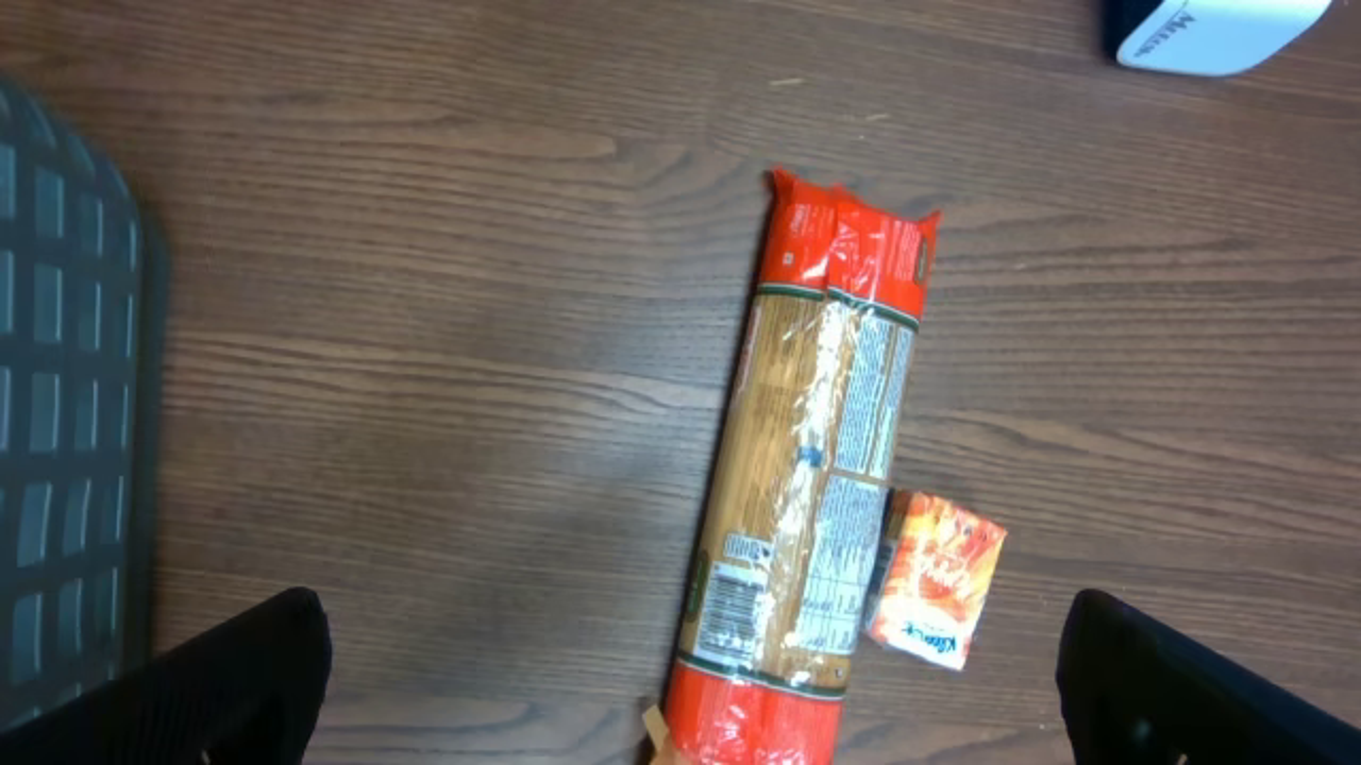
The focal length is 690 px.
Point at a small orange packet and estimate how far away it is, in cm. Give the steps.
Pixel: (943, 542)
Edge pixels: (905, 652), (953, 504)
Size in pixels = √((953 - 905)² + (652 - 504)²) = 156 px
True size ≈ 7.3 cm
Distance = focal length · true size / size in pixels = 690 · 7.3 / 156 = 32.3 cm
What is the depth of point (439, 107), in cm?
34.9
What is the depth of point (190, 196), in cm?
33.1
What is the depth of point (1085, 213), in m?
0.39
